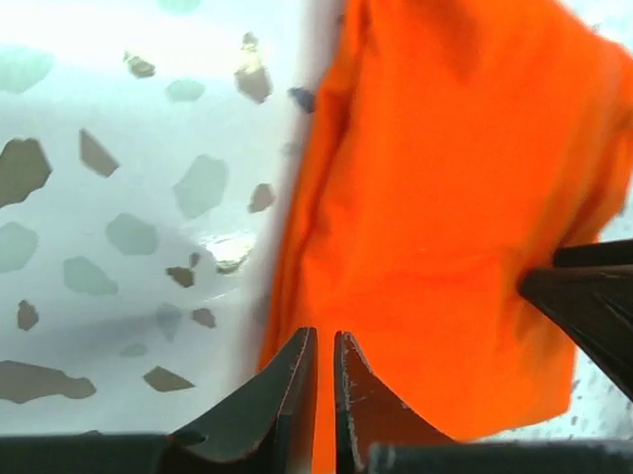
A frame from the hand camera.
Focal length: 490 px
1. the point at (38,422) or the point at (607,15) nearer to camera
The point at (38,422).
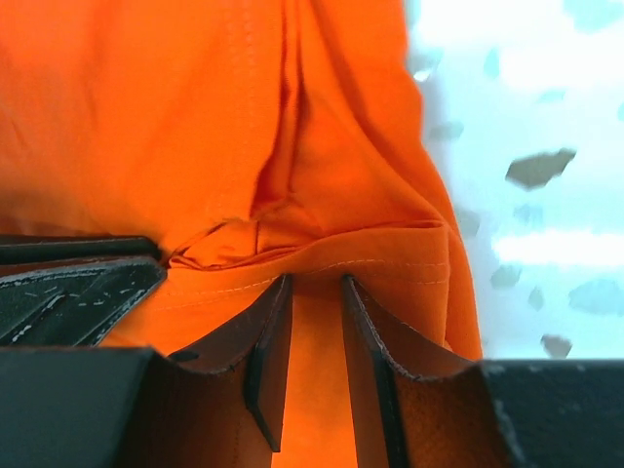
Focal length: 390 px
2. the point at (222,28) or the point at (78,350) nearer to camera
The point at (78,350).
